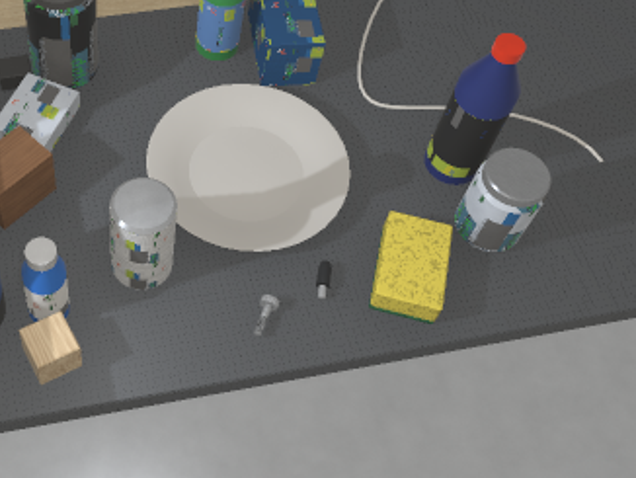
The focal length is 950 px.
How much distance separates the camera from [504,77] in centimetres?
99.9

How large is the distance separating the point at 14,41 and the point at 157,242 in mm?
399

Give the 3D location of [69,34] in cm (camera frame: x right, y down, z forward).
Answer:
(-27.7, -22.9, 102.8)

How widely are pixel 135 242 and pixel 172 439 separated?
78.5 cm

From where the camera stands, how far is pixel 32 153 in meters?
0.982

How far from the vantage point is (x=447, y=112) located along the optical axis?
1.067 m

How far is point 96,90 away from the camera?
1122mm

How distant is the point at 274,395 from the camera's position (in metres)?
1.692

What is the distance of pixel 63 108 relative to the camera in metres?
1.066

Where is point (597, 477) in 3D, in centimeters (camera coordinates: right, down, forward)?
(46.1, 39.9, 172.7)

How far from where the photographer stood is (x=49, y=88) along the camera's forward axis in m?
1.077

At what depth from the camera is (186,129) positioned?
3.609 ft

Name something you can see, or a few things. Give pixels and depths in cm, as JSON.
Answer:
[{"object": "cube", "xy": [51, 348], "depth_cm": 89.9}, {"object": "bottle", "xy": [45, 279], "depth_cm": 88.0}, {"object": "box", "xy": [285, 28], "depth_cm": 112.1}]
